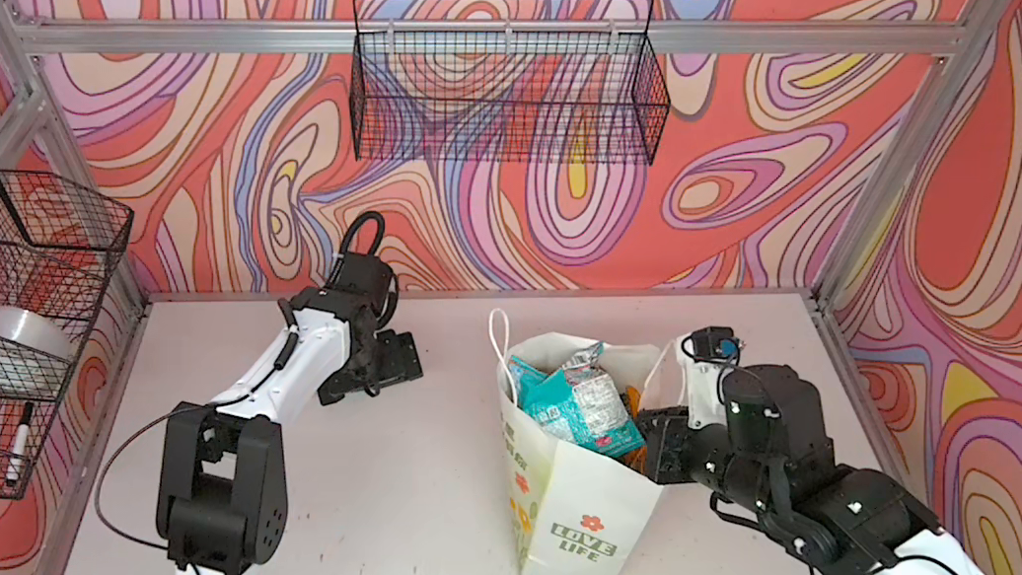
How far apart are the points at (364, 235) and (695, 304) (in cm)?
58.1
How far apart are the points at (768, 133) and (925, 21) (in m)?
0.221
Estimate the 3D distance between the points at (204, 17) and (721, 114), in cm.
72.1
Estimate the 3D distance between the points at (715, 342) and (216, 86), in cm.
75.0
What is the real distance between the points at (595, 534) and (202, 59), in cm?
78.9
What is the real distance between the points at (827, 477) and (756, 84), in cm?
67.1
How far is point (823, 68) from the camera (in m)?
0.990
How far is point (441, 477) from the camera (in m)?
1.011
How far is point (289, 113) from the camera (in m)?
1.027
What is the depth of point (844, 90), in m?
1.010
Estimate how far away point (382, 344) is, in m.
0.934
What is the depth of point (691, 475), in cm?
66.9
